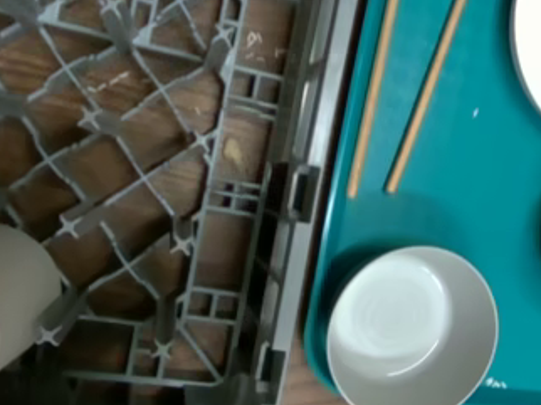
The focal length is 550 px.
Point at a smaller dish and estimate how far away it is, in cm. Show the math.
Position in the image: (415, 318)
Edge pixels: (328, 336), (496, 336)
Size in pixels = 496 - 328 = 168 px
True size ≈ 11.5 cm
Depth = focal length · true size / size in pixels = 550 · 11.5 / 168 = 37.6 cm
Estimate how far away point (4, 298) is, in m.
0.242
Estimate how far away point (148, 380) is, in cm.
34.1
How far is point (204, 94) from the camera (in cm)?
34.8
